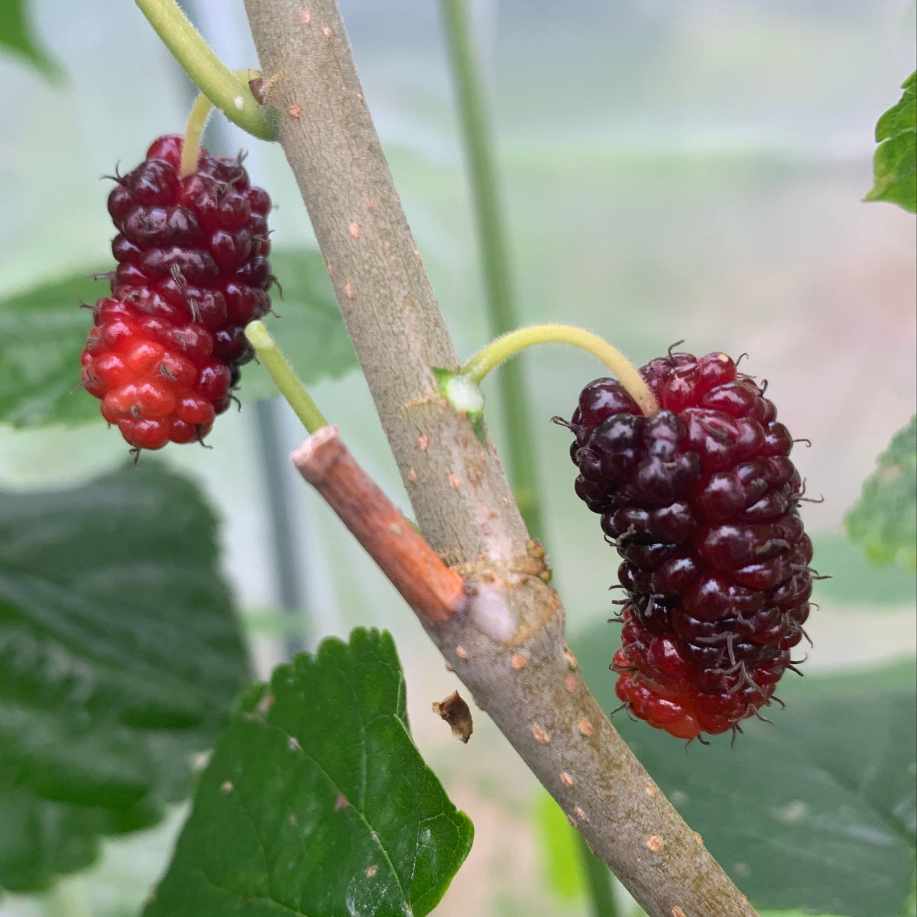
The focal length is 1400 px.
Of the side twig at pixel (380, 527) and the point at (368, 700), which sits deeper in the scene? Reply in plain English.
Of the side twig at pixel (380, 527) and the point at (368, 700), the one with the larger depth is the point at (368, 700).
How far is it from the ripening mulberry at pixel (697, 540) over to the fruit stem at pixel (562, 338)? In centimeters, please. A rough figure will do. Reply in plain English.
The actual distance between the ripening mulberry at pixel (697, 540) and the fruit stem at pixel (562, 338) is close to 2 cm.
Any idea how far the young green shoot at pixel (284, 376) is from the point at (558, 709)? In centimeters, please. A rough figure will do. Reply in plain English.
The distance separating the young green shoot at pixel (284, 376) and the point at (558, 709) is roughly 3 cm.
